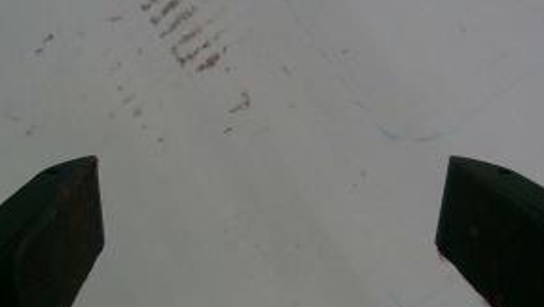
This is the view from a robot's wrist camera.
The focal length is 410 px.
> how far apart the spot at pixel (427, 129) and the spot at pixel (156, 57)
In inches, please. Roughly is fine. Leave out the unit.
7
> Need depth of the spot at pixel (72, 63) from the camera. In inches, please. Roughly is fine. Leave out the unit.
10
> Work out how far the spot at pixel (398, 169) is from the camera's viewpoint. In inches, please. Roughly is fine. Leave out the unit.
10
> The spot at pixel (423, 105) is how far from the spot at pixel (126, 171) (inches)? Roughly is fine. Leave out the unit.
7
> So is the spot at pixel (156, 57) further from the camera than 18 inches, would you say?
no
